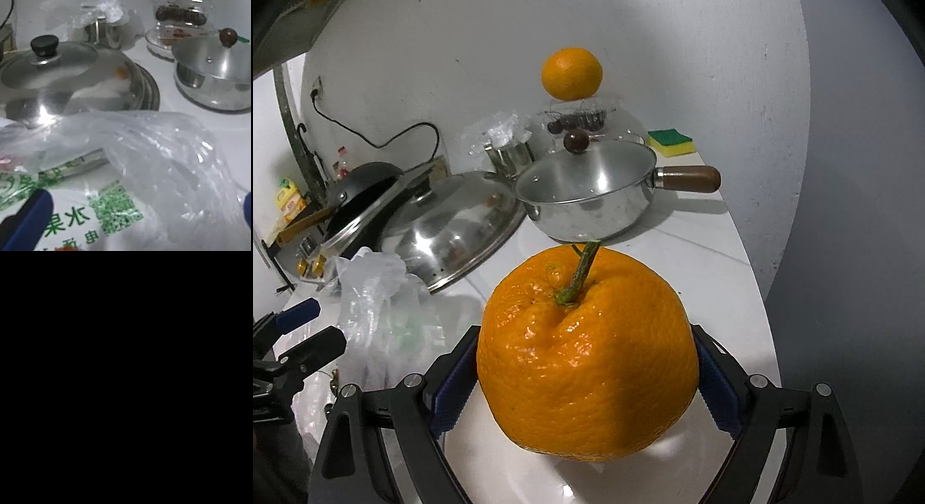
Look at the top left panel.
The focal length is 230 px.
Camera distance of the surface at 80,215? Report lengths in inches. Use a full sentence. The depth of the surface at 80,215 is 8.3 in.
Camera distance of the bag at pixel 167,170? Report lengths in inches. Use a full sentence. The depth of the bag at pixel 167,170 is 5.3 in.
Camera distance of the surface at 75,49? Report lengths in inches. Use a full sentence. The depth of the surface at 75,49 is 13.7 in.
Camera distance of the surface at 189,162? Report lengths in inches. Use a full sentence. The depth of the surface at 189,162 is 5.3 in.
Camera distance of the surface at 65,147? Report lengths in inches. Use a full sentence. The depth of the surface at 65,147 is 6.6 in.
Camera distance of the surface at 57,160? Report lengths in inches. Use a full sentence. The depth of the surface at 57,160 is 7.0 in.
